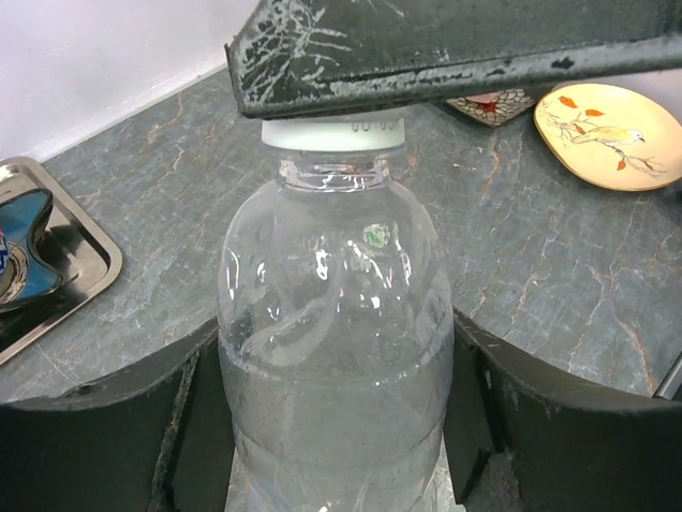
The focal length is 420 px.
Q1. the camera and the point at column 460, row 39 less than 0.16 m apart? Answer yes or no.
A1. Yes.

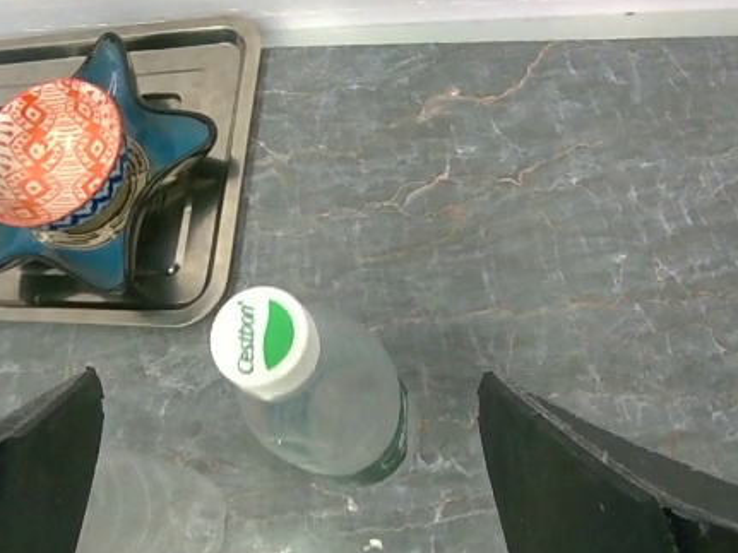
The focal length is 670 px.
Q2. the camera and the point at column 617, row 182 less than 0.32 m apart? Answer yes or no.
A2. No.

